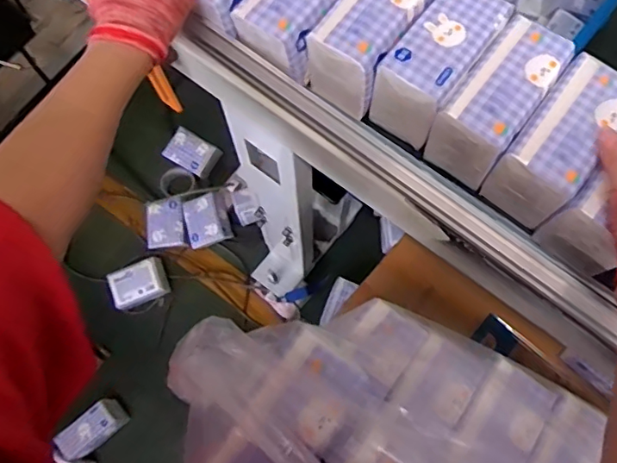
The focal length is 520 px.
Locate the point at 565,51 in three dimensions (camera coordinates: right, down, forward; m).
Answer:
(0.211, -0.148, 0.410)

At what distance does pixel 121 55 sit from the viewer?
0.406 metres

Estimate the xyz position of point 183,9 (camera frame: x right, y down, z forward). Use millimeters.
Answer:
(-102, -183, 432)

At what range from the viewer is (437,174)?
0.488m

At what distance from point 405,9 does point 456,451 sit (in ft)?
1.177

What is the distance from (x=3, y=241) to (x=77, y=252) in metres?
1.040

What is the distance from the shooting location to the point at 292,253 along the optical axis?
1.200 metres

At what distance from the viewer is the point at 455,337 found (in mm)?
445

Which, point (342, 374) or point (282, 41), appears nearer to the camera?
point (342, 374)

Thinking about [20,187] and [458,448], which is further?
[458,448]

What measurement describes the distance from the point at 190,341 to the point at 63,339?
0.091 m

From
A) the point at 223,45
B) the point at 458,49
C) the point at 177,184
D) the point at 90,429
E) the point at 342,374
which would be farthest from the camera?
the point at 177,184

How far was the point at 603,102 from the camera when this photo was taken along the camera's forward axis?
0.396m

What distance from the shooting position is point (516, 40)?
41.7 centimetres

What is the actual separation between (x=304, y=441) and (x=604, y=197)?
27.3cm

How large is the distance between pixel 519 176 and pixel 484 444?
21.5 cm

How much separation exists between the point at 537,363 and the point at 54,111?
2.330 feet

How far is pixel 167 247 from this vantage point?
4.439 feet

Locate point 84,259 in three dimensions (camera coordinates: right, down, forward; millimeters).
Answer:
(-528, 63, 1289)

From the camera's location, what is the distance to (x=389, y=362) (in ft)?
1.428

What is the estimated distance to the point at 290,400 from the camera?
0.349 m

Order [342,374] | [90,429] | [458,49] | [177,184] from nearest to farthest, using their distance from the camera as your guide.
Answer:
[342,374] < [458,49] < [90,429] < [177,184]

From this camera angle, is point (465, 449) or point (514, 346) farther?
point (514, 346)
